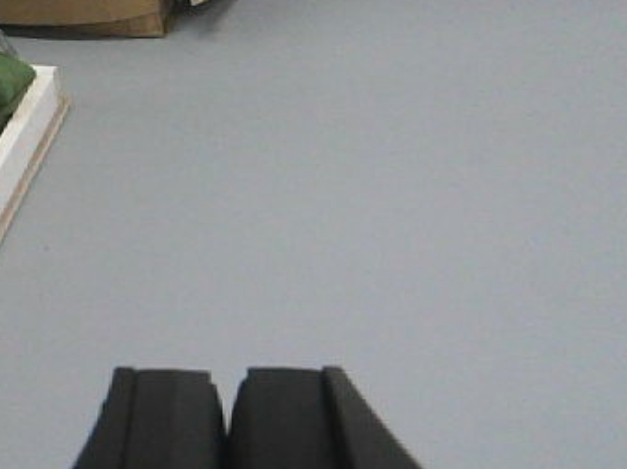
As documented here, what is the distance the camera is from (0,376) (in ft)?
4.239

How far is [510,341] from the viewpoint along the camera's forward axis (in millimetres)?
1397

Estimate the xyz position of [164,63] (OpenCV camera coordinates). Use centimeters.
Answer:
(-33.2, -38.4, 200.3)

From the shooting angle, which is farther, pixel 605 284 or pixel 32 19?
pixel 32 19

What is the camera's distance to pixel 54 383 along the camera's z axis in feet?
4.228

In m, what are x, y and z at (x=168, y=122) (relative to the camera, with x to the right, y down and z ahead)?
(-0.294, -0.228, 1.821)

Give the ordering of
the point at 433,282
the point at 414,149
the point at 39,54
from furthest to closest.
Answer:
the point at 39,54 > the point at 414,149 > the point at 433,282

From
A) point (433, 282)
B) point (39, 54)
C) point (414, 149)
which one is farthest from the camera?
point (39, 54)

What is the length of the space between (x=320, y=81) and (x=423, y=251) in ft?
1.871

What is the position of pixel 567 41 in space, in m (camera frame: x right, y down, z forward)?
(0.573, -0.441, 2.125)

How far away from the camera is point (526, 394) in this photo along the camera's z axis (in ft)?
4.333

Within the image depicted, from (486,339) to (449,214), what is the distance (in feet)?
0.980

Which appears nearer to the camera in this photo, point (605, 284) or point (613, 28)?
point (605, 284)

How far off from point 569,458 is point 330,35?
120.2 centimetres

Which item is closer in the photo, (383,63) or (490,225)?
(490,225)

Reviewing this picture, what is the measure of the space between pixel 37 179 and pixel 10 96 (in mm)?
161

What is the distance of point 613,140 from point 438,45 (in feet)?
1.559

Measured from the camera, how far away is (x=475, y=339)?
4.582 ft

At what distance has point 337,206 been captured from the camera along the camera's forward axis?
1627 millimetres

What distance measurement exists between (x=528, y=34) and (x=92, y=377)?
1.358 metres

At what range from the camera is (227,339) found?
1371 mm

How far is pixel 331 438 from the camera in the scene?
0.119m

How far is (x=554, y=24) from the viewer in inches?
86.12
